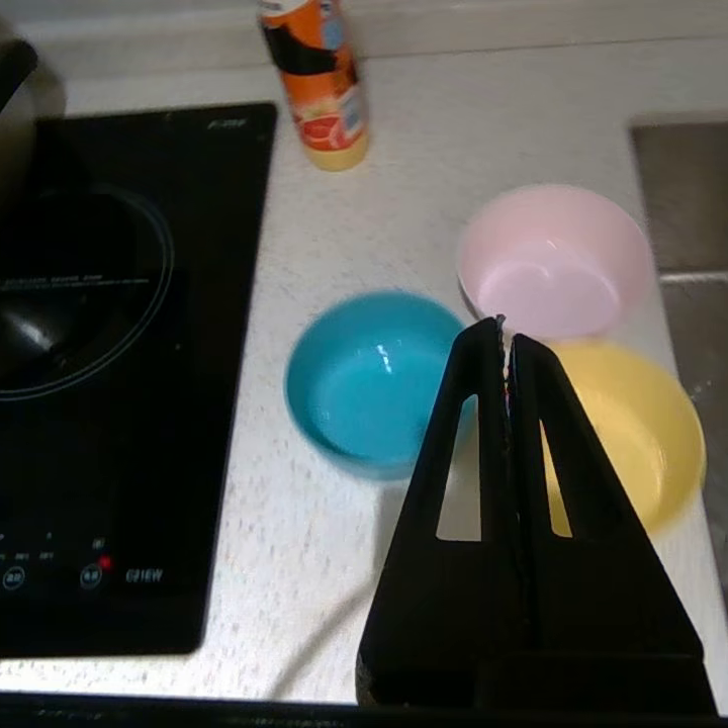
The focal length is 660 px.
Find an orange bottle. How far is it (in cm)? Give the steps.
Position in the image: (309, 49)
Opposite edges: (286, 89), (356, 69)
Apparent size = sqrt((356 - 286)**2 + (89 - 69)**2) = 73 px
Actual size ~ 5.0 cm
Depth = focal length * actual size / apparent size = 660 * 5.0 / 73 = 45.2 cm
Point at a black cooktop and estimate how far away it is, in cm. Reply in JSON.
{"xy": [9, 421], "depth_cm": 40.8}
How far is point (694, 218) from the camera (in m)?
0.470
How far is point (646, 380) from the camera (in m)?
0.376
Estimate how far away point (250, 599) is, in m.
0.361
